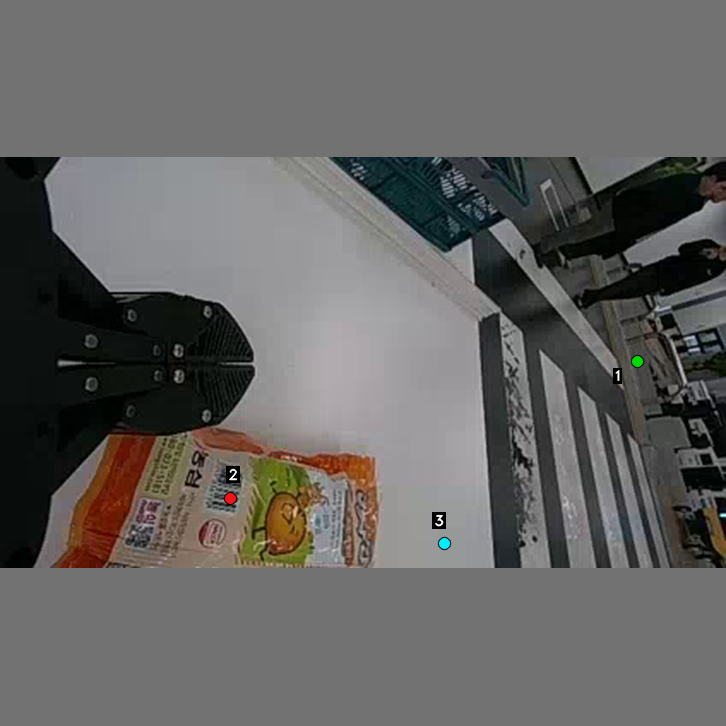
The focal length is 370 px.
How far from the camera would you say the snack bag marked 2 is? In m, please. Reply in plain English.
Estimated at 0.22 m.

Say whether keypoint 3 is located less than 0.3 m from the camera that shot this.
no

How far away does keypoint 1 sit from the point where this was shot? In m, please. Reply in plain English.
Approximately 6.15 m.

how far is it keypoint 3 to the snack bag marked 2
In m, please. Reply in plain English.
Around 0.33 m, point to point.

